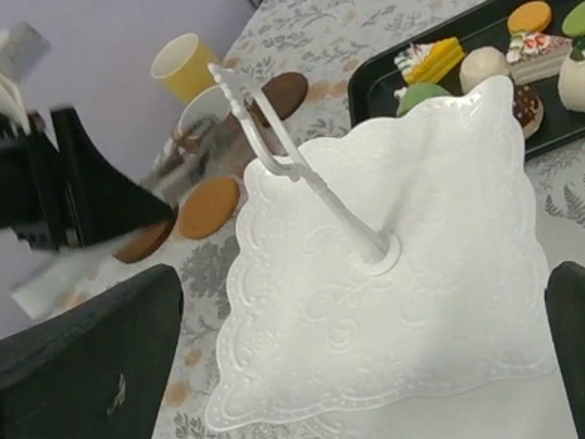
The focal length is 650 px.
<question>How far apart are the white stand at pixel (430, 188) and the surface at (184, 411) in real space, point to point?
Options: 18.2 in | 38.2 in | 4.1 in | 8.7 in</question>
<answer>18.2 in</answer>
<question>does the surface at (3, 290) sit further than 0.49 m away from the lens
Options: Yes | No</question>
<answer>Yes</answer>
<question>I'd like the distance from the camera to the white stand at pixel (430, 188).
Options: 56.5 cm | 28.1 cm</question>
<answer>28.1 cm</answer>
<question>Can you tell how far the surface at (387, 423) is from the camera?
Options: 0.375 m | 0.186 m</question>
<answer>0.375 m</answer>
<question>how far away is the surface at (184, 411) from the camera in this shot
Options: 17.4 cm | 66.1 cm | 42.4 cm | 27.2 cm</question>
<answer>66.1 cm</answer>
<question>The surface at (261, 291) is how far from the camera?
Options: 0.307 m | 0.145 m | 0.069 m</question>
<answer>0.307 m</answer>
